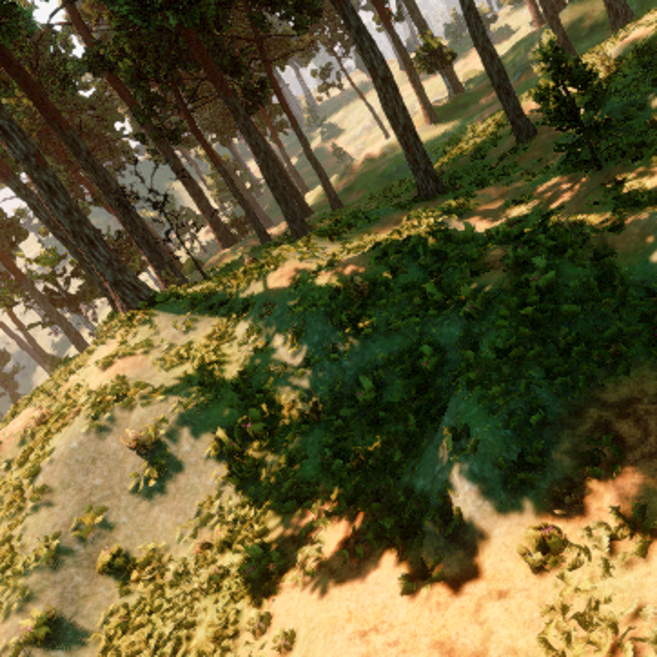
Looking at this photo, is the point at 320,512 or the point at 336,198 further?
the point at 336,198

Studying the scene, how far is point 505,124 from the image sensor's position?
82.3 ft

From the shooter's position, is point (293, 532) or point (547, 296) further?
point (293, 532)

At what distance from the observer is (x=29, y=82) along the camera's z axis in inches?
1255

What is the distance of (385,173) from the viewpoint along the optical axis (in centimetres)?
3950

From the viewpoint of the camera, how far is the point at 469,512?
834cm

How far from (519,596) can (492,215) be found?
11025 millimetres

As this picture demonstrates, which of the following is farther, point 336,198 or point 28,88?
point 336,198

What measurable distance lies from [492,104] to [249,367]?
3203cm

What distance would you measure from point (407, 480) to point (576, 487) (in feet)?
10.8

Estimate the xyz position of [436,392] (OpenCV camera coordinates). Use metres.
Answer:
(2.13, 1.22, 11.13)

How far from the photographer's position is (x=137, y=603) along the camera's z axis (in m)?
12.5

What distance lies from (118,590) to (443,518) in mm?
7401

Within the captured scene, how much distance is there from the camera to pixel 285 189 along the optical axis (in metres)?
28.1

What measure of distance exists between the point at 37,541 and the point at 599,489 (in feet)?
38.0

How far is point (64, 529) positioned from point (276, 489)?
15.8 feet

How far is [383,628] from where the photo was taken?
8.24 metres

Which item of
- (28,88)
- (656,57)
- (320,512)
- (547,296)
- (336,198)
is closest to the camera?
(547,296)

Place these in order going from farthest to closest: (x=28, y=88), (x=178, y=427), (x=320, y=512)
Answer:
1. (x=28, y=88)
2. (x=178, y=427)
3. (x=320, y=512)

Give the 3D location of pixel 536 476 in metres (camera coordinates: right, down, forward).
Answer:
(2.96, 2.08, 8.03)

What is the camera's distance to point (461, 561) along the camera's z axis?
8.18 meters

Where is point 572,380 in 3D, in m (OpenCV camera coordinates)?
(3.92, 0.83, 8.89)

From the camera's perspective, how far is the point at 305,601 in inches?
388
